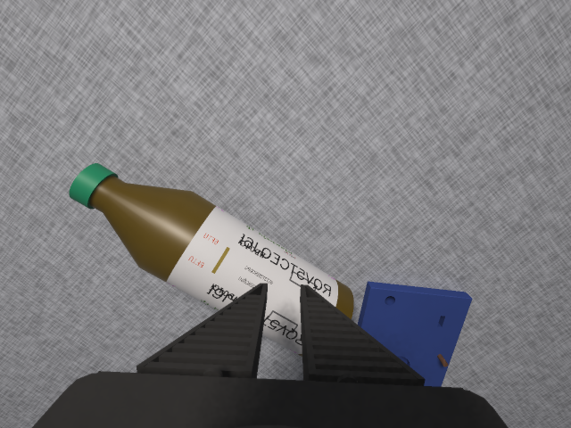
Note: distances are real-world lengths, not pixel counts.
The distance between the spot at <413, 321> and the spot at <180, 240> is 21.6 centimeters.
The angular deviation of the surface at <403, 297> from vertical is 90°.
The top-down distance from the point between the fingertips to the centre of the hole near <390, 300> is 11.9 centimeters.
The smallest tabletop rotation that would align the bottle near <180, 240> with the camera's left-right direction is 34°.
